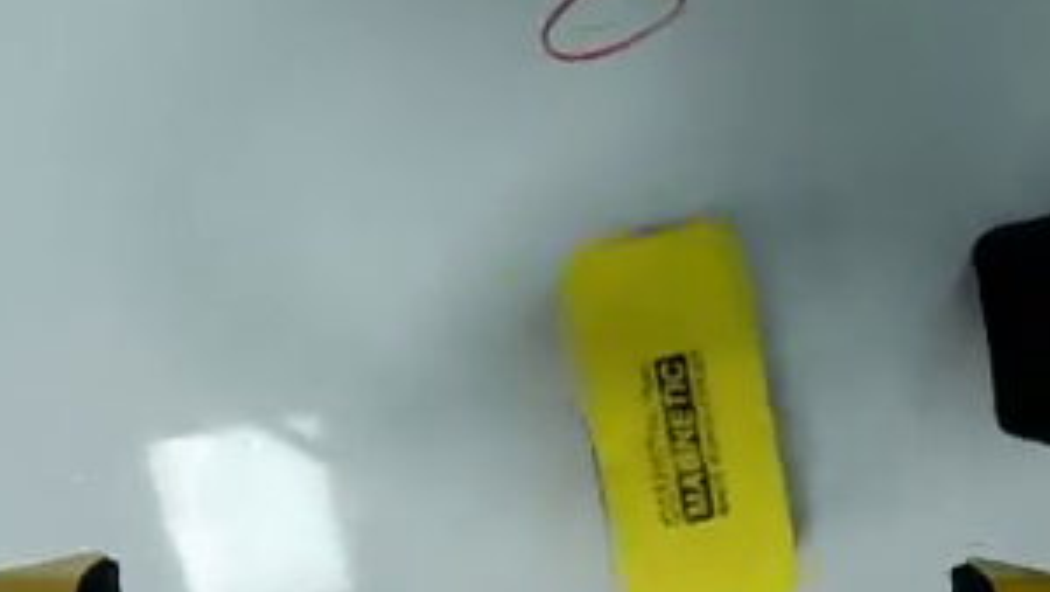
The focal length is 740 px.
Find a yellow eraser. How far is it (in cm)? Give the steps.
Pixel: (663, 324)
Edges: (598, 444), (769, 408)
Size in the image = √((769 - 598)² + (444 - 408)²) = 175 px
Real size ≈ 4.7 cm
Depth = focal length · real size / size in the image = 740 · 4.7 / 175 = 19.9 cm
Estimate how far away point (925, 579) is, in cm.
20.9
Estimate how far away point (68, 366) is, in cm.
21.5
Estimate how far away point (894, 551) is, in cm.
21.0
